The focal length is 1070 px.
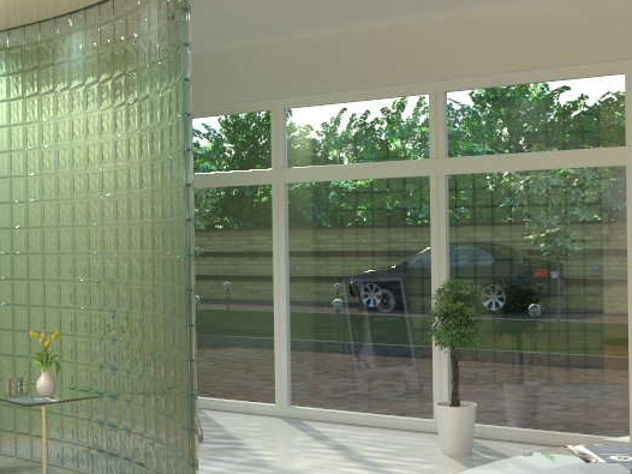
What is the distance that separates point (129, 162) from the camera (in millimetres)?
7041

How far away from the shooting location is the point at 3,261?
823cm

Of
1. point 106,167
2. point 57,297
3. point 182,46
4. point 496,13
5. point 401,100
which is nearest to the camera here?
point 182,46

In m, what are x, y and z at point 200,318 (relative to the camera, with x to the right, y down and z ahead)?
(-1.16, 0.82, 10.58)

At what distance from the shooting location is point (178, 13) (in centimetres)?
607

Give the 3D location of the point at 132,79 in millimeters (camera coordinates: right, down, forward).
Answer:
(-1214, -1042, 6991)

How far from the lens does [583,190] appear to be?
851 centimetres

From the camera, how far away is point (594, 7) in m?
8.32

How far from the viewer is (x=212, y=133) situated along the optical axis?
34.4 feet

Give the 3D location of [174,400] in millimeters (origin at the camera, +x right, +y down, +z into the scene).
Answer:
(-850, 984, 6360)

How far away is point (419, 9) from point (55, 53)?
2910 millimetres

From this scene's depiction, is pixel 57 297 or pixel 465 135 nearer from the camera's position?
pixel 57 297

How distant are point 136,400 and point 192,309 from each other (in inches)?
50.4

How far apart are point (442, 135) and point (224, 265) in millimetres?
2614

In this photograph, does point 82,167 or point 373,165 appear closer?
point 82,167

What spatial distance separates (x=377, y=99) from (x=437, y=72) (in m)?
0.68

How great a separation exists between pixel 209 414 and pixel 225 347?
0.68m

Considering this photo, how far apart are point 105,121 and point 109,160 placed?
278 millimetres

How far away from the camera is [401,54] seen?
362 inches

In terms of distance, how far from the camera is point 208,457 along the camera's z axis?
8166 mm

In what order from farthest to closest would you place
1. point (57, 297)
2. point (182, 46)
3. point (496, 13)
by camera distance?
point (496, 13), point (57, 297), point (182, 46)

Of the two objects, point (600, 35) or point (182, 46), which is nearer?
point (182, 46)

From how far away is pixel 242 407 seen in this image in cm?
1027
